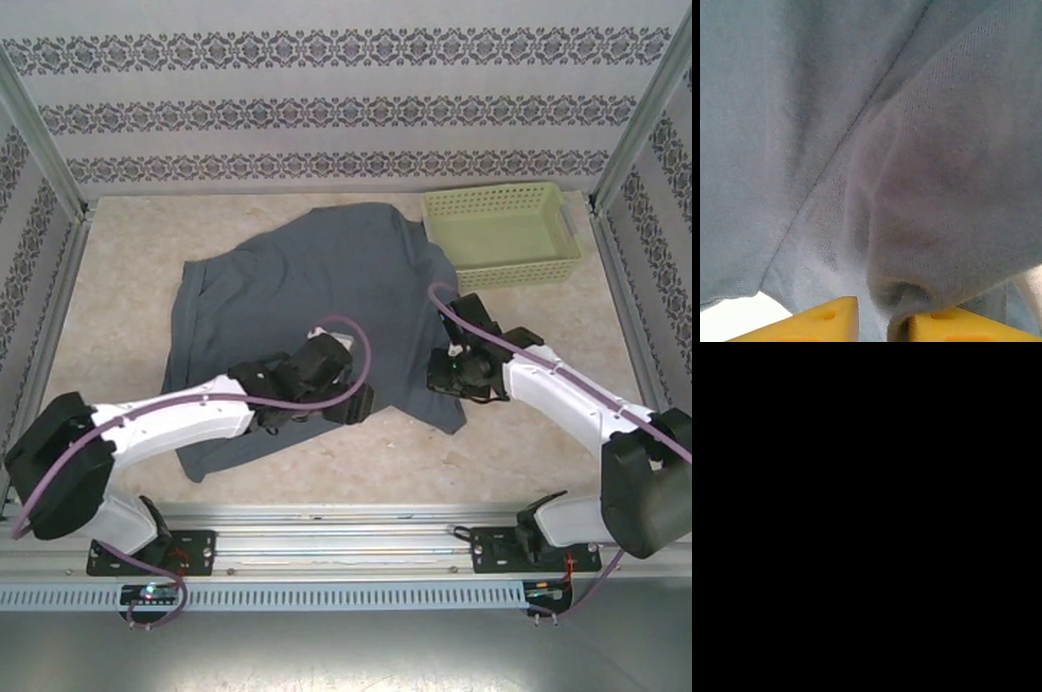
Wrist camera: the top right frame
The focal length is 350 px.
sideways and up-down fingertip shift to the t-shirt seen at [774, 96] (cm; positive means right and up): (-4.6, +3.9)
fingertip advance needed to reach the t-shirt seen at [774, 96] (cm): 8.2
